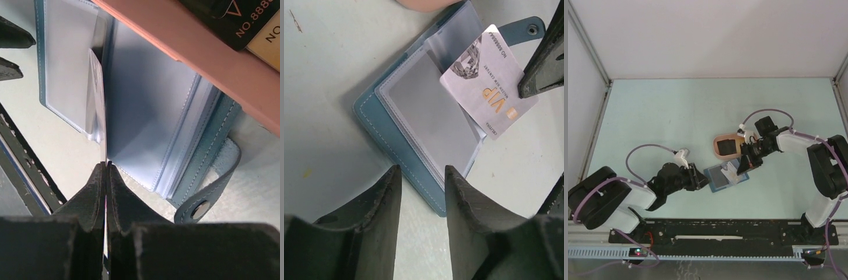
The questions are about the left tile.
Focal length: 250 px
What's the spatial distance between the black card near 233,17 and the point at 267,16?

~0.4 inches

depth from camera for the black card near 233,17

~3.9 inches

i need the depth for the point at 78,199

~3.6 inches

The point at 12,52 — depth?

~9.3 inches

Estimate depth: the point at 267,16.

~3.6 inches

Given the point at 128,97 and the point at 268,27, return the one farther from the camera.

The point at 128,97

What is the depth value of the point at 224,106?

~4.8 inches

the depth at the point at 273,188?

~5.0 inches

